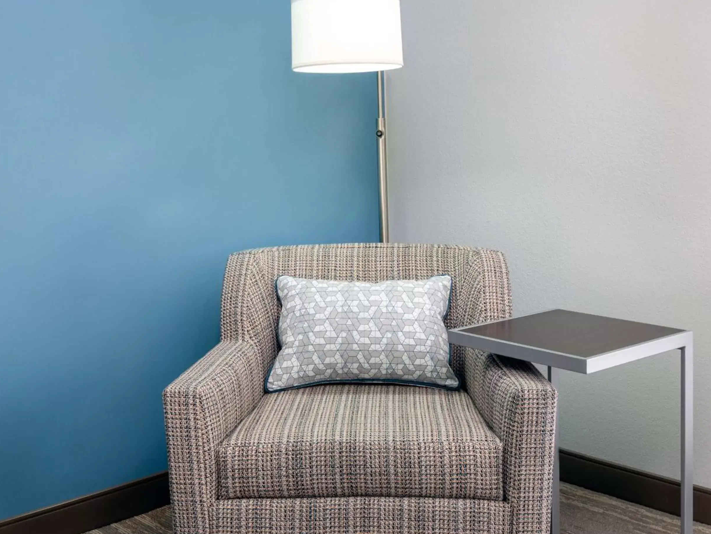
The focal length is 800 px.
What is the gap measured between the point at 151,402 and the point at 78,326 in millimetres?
354

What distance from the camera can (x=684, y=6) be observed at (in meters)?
2.12

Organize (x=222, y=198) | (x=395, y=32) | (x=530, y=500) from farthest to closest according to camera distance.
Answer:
(x=222, y=198) → (x=395, y=32) → (x=530, y=500)

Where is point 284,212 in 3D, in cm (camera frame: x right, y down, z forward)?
(-24, -19, 272)

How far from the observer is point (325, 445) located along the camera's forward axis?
1690mm

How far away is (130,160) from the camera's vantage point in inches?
91.0

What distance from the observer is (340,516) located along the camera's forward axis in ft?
5.56

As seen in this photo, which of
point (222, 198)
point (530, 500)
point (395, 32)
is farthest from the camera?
point (222, 198)

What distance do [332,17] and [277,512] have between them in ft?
3.96

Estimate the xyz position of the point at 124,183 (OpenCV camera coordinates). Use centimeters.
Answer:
(-67, -24, 231)

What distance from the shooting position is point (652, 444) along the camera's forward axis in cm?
235

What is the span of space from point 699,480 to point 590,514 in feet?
1.05

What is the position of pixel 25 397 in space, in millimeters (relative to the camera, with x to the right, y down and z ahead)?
(-893, 352, 2163)

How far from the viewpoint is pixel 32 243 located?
2131 mm

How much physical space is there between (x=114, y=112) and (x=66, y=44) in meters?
0.22

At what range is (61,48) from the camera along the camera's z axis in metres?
2.15

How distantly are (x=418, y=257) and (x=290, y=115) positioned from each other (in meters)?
0.74

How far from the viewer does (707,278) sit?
85.3 inches

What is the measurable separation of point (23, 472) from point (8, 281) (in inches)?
20.8

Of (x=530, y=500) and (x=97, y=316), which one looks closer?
(x=530, y=500)

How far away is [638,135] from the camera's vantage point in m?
2.26

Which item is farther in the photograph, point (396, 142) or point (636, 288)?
point (396, 142)

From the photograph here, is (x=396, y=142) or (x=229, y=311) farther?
(x=396, y=142)
